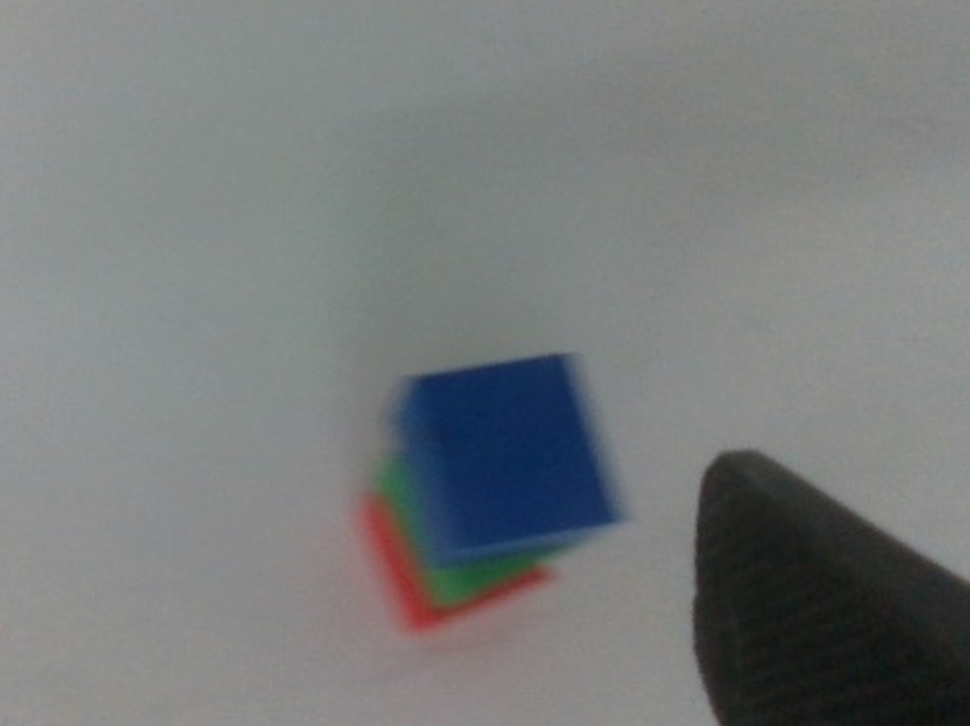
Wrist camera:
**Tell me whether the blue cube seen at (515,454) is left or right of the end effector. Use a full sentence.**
Measured against the claw, the blue cube seen at (515,454) lies right.

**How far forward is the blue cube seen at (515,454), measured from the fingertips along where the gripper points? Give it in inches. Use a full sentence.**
The forward offset of the blue cube seen at (515,454) from the gripper's fingertips along the gripper's axis is 7.4 inches.

